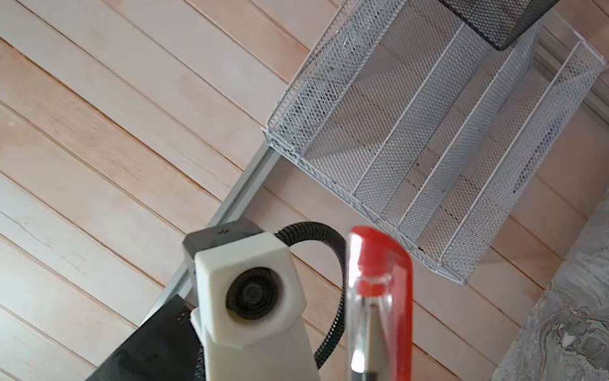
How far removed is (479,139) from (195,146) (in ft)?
1.308

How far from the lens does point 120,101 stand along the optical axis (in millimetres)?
664

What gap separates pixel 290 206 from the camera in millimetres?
648

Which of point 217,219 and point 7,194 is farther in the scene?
point 7,194

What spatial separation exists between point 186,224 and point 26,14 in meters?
0.331

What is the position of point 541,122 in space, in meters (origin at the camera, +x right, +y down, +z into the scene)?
(0.314, -0.084, 0.539)

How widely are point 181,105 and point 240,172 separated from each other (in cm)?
11.7

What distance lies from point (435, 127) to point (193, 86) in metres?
0.345

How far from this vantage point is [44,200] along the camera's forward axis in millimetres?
658

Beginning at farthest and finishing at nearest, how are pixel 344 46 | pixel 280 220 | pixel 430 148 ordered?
1. pixel 280 220
2. pixel 430 148
3. pixel 344 46

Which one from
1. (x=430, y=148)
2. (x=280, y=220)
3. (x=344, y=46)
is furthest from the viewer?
(x=280, y=220)

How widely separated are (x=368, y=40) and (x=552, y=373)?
44.9 centimetres

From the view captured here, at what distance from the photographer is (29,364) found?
64.1 centimetres

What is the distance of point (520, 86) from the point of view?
57.2 cm

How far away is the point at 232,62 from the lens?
663 mm

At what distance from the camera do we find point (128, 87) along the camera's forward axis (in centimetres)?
66.6

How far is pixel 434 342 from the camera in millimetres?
628

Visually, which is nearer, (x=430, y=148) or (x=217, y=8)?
(x=430, y=148)

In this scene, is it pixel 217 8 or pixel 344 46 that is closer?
pixel 344 46

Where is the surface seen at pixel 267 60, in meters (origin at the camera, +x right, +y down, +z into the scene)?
(-0.046, -0.170, 0.662)

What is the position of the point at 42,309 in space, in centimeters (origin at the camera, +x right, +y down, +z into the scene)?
(-35.5, 15.9, 64.6)

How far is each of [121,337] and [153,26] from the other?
1.338 ft

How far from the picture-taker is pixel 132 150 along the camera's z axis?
659 millimetres
